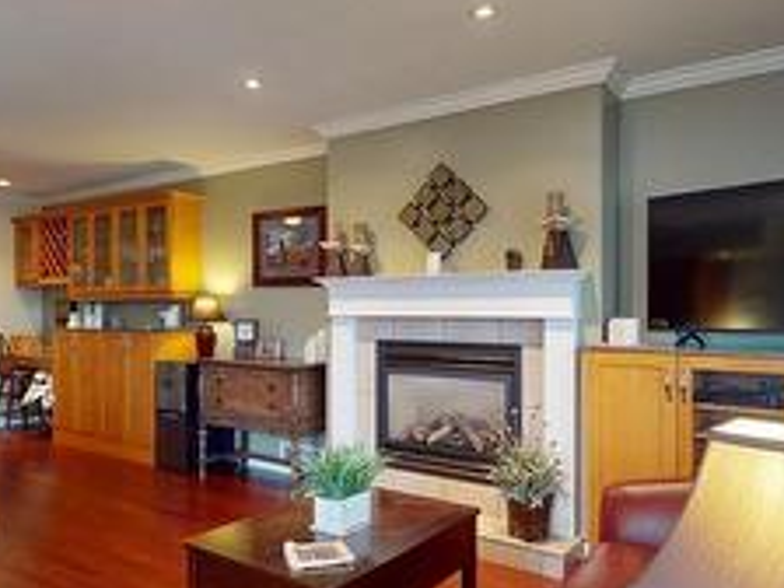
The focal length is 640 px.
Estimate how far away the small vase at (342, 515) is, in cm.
202.0
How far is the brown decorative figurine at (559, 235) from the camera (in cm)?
319.3
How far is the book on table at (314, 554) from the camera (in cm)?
179.3
